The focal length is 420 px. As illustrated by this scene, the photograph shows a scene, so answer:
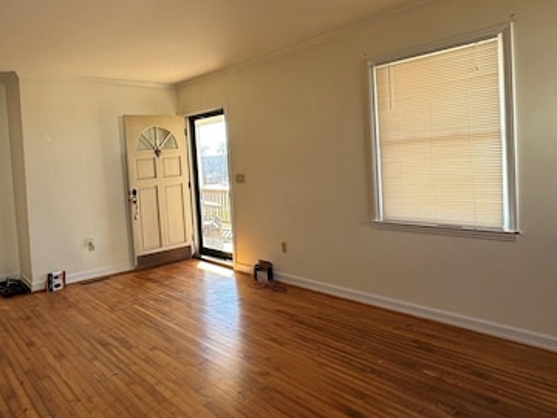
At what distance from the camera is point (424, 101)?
136 inches

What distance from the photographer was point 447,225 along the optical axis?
3459 mm

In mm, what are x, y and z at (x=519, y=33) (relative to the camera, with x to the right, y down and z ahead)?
(1537, -1170, 2957)

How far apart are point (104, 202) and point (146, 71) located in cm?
173

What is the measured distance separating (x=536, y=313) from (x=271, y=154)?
2.61 meters

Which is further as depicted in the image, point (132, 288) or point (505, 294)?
point (132, 288)

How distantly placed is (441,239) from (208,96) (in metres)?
3.24

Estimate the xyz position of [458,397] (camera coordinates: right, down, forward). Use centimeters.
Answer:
(95, 102, 258)

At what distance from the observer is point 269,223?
4.76 meters

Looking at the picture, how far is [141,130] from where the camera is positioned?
516cm

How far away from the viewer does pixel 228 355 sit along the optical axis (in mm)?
3012

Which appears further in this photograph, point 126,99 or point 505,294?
point 126,99

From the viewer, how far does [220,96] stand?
507 cm

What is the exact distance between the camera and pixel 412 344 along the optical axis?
3235 millimetres

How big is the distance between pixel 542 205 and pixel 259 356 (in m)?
2.11

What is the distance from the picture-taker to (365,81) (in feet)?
12.2

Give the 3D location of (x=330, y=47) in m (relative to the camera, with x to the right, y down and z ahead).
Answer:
(0.45, -1.52, 3.90)

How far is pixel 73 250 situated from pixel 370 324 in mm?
3453

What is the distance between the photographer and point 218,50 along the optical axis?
13.4 feet

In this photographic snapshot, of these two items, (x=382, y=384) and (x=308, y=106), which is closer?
(x=382, y=384)

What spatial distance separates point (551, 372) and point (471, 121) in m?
1.66

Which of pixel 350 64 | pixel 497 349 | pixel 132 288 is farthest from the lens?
pixel 132 288

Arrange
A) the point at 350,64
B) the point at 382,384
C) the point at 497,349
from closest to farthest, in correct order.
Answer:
the point at 382,384 → the point at 497,349 → the point at 350,64
